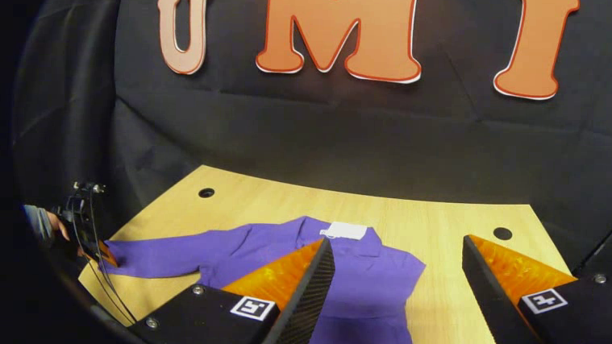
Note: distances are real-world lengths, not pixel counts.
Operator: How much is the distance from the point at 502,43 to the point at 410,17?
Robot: ~19.3 cm
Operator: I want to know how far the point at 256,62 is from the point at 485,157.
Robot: ~61.1 cm
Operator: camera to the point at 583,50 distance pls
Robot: ~22.9 cm
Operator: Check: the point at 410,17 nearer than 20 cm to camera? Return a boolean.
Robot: false
